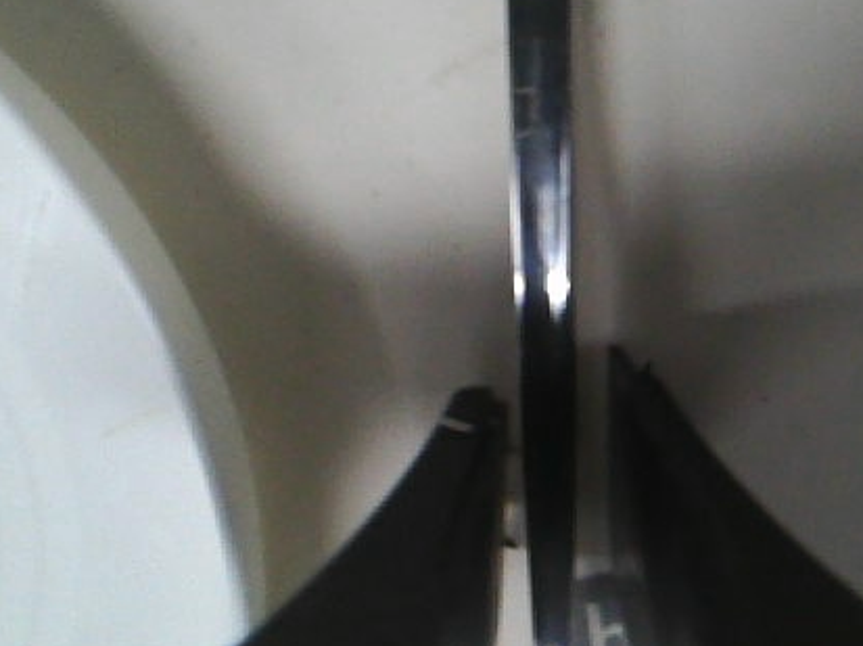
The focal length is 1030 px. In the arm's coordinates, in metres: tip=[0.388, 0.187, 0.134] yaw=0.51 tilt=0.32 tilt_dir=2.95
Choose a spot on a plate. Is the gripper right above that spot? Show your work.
Plate: at (70, 540)
Going straight down, the gripper lands at: (583, 439)
Offset right in the picture: about -0.073 m
Offset up in the picture: about -0.019 m
Picture right, in the arm's axes = (cos(yaw), sin(yaw)) = (cos(0.51), sin(0.51)) = (0.873, 0.488)
Picture up, in the arm's axes = (-sin(yaw), cos(yaw)) = (-0.488, 0.873)
Move = offset right * picture right + offset up * picture up = -0.073 * (0.873, 0.488) + (-0.019) * (-0.488, 0.873) = (-0.054, -0.052) m
Goal = tip + move = (0.388, 0.187) + (-0.054, -0.052) = (0.334, 0.135) m
Length of the move = sqrt((-0.054)^2 + (-0.052)^2) = 0.075 m
Lined up (within 0.02 m)? 0.075 >= 0.02, so no
